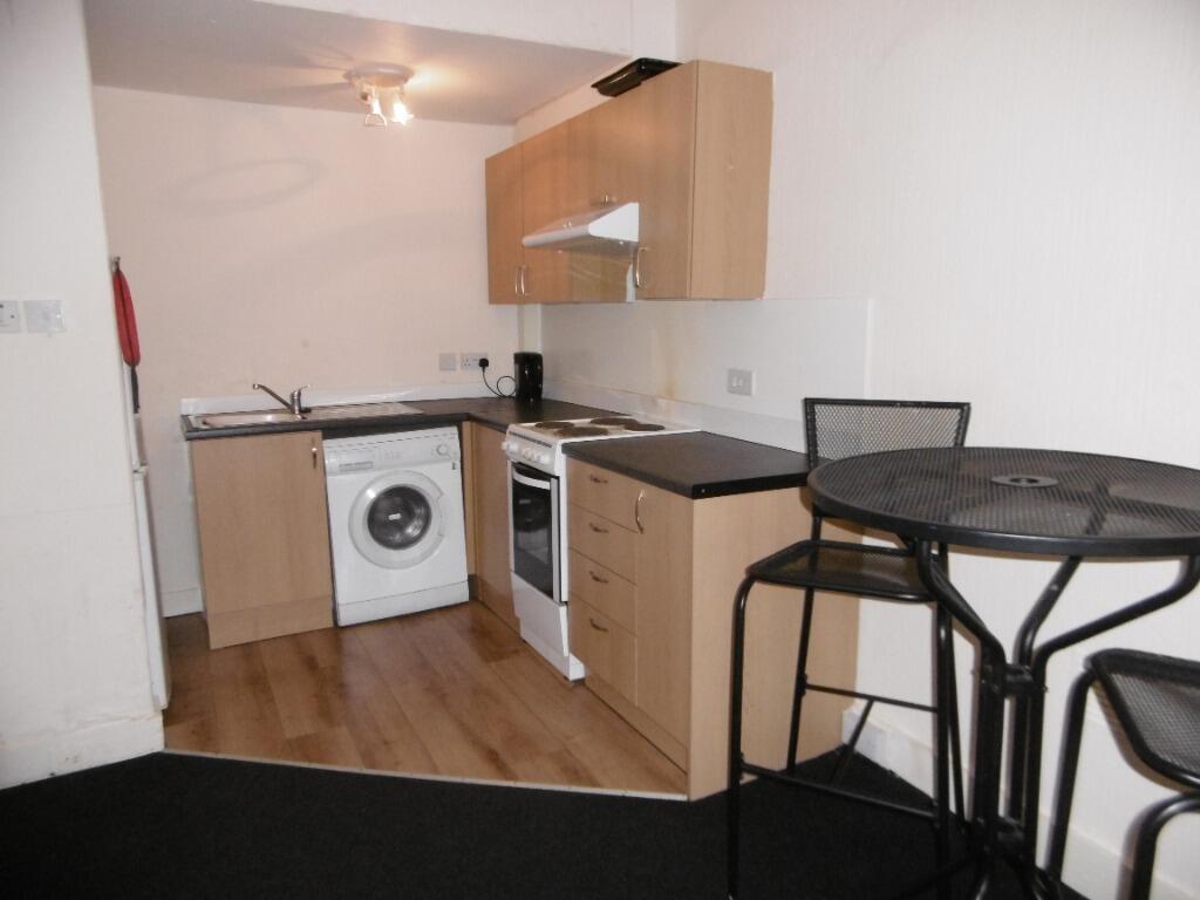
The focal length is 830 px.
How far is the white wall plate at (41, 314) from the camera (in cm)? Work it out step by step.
Edges: (24, 317), (64, 317)
Actual span ≈ 11.2 cm
Apparent span = 64 - 24 = 40 px
Depth = focal length × actual span / apparent span = 830 × 11.2 / 40 = 232.4 cm
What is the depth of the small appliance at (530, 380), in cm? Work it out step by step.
Edges: (528, 351), (528, 403)
Actual span ≈ 27.1 cm
Apparent span = 403 - 351 = 52 px
Depth = focal length × actual span / apparent span = 830 × 27.1 / 52 = 432.6 cm
